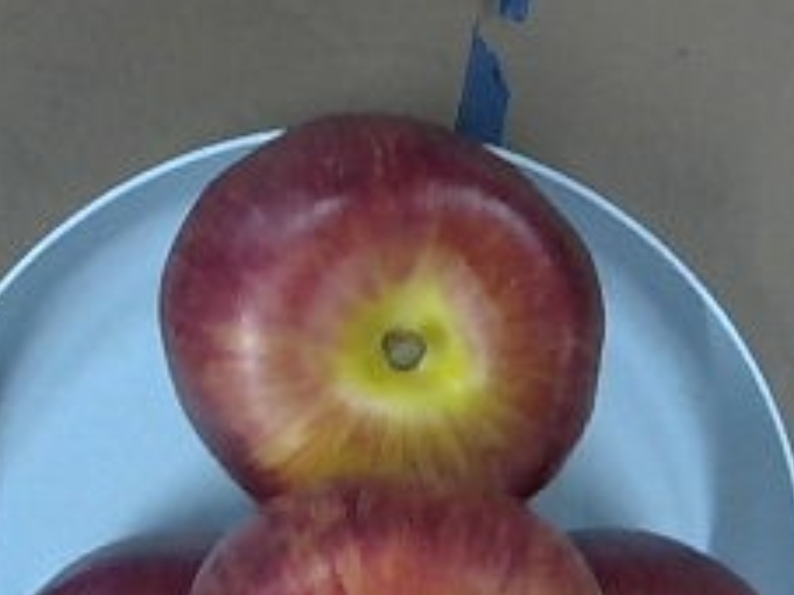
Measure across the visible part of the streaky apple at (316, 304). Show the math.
True size ≈ 7.4 cm
Opposite edges: (162, 304), (599, 304)
Size in the image = 599 - 162 = 437 px
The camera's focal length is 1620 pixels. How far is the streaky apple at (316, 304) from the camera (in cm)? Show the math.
Depth = focal length · true size / size in the image = 1620 · 7.4 / 437 = 27.4 cm
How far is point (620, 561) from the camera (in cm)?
28.7
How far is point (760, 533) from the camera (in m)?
0.330
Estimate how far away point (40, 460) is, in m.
0.330
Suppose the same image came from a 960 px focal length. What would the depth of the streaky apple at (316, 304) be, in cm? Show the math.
Depth = focal length · true size / size in the image = 960 · 7.4 / 437 = 16.3 cm
